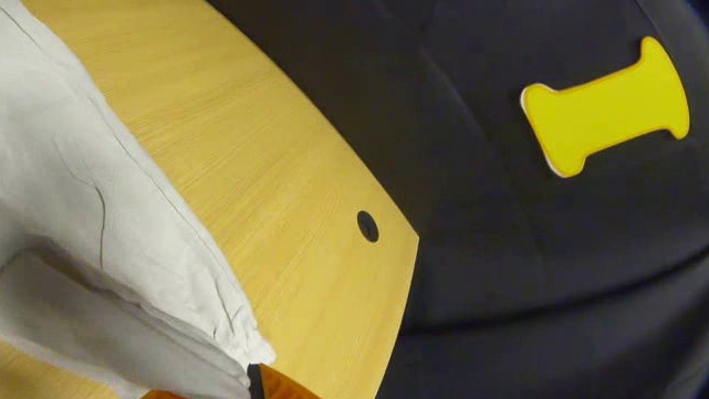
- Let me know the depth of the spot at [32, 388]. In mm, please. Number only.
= 119
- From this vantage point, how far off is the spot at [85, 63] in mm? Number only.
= 277
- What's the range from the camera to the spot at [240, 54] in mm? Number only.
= 529
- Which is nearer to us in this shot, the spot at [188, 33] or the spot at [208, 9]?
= spot at [188, 33]
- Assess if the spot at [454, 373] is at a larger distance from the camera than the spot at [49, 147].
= Yep.
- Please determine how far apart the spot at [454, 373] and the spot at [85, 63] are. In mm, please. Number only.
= 824
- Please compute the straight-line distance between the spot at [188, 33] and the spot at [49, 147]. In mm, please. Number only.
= 360
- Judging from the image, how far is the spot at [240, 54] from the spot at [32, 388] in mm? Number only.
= 587
